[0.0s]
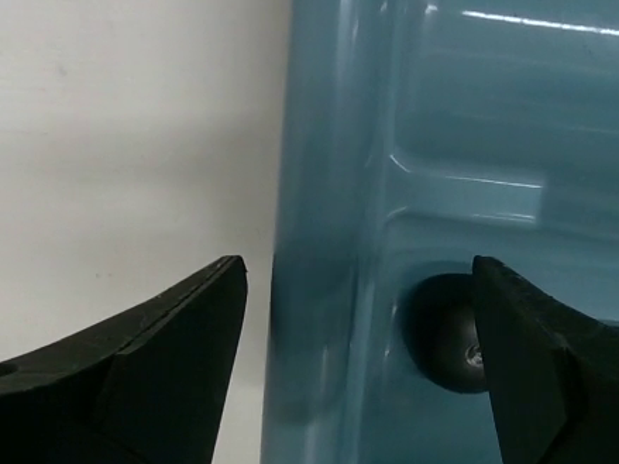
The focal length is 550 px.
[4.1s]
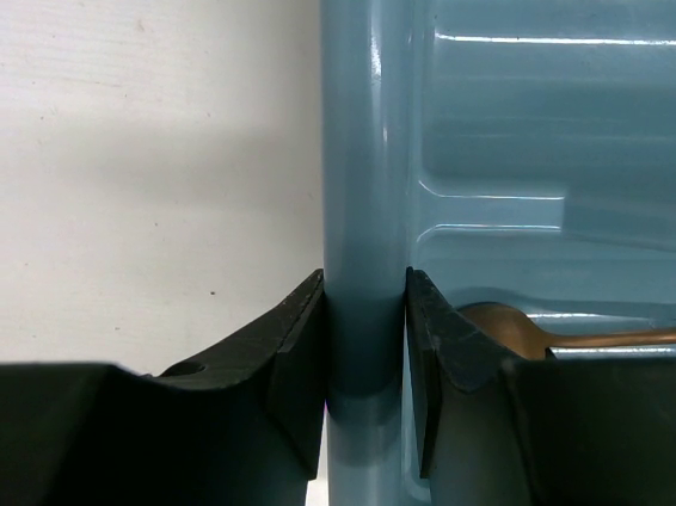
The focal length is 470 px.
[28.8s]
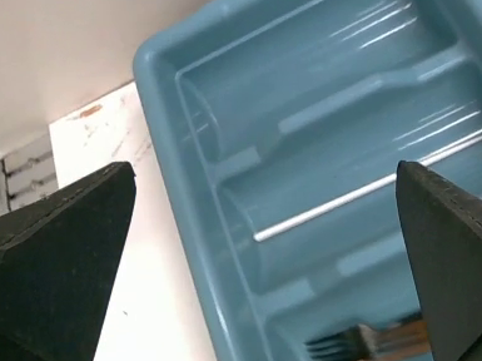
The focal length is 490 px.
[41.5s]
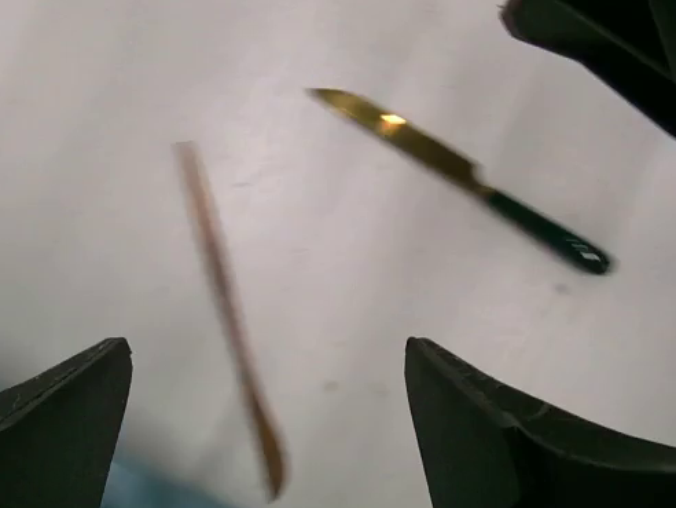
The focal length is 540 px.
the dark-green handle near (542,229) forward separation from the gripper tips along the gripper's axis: 5.4 inches
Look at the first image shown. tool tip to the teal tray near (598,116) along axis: 2.8 inches
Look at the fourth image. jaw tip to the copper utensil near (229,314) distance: 6.3 inches
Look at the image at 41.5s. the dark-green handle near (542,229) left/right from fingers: 6.0 inches right
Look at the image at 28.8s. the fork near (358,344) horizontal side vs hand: right
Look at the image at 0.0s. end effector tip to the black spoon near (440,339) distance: 2.9 inches
